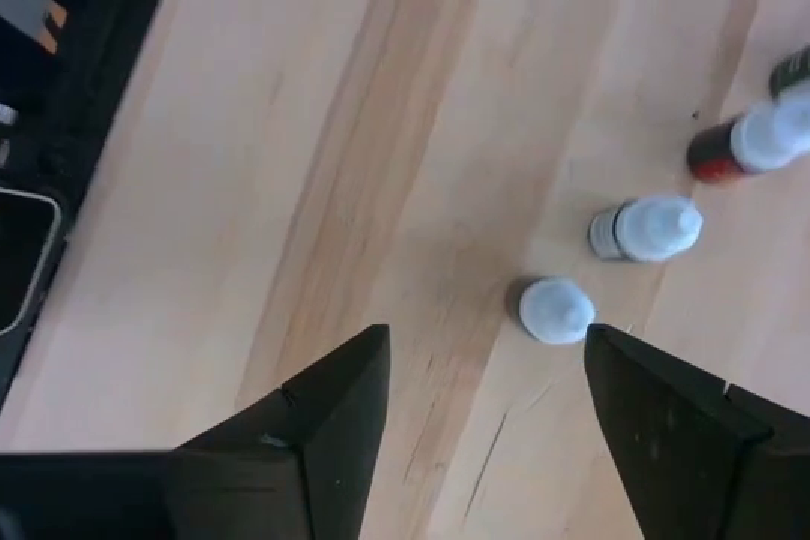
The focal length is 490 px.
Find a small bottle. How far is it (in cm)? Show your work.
Location: (759, 141)
Edge pixels: (751, 112), (778, 169)
Size in the image = √((778 − 751)² + (169 − 112)²) = 63 px
Actual size ≈ 1.7 cm
Depth = focal length × actual size ÷ size in the image = 490 × 1.7 ÷ 63 = 13.2 cm
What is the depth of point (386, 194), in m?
0.160
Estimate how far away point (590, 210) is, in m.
0.163
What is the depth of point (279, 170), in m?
0.159
